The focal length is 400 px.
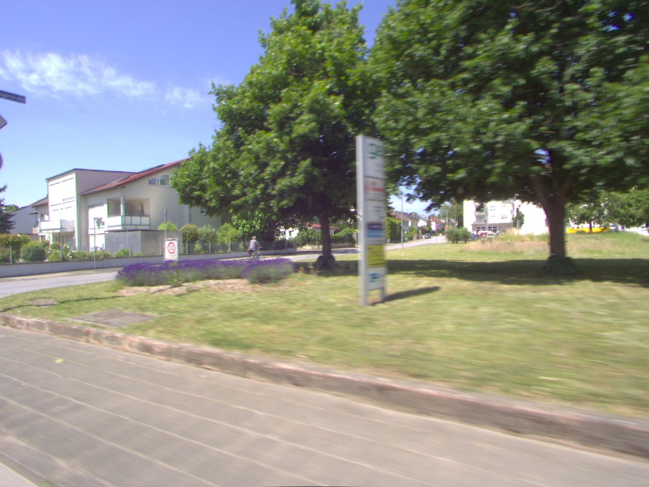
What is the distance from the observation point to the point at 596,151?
838cm

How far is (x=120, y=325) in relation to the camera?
19.2 feet

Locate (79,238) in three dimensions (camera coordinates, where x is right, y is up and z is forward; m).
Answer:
(-25.66, 0.53, 40.80)

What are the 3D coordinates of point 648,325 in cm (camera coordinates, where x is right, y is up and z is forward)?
(420, -102, 529)

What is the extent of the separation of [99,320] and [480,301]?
6437 millimetres

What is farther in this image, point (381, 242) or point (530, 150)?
point (530, 150)

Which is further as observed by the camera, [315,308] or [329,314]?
[315,308]

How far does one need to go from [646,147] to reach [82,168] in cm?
4622

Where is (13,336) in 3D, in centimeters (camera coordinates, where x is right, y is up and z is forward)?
(-512, -146, 636)

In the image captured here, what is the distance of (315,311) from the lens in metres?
6.57

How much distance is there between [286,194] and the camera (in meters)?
12.2

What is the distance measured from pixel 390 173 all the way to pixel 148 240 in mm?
23102

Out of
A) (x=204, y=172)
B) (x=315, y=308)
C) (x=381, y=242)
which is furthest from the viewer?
(x=204, y=172)

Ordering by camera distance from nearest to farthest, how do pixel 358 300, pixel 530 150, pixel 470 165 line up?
pixel 358 300
pixel 530 150
pixel 470 165

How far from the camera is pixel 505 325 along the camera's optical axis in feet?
16.8

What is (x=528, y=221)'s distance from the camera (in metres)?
76.2

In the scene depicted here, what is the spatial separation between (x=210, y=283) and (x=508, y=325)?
7517mm

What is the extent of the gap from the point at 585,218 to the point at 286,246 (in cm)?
2930

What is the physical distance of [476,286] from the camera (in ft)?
31.1

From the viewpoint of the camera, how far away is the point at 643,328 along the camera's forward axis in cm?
500

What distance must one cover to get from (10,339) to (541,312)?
828cm

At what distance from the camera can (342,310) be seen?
6.52 metres

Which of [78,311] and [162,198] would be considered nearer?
[78,311]
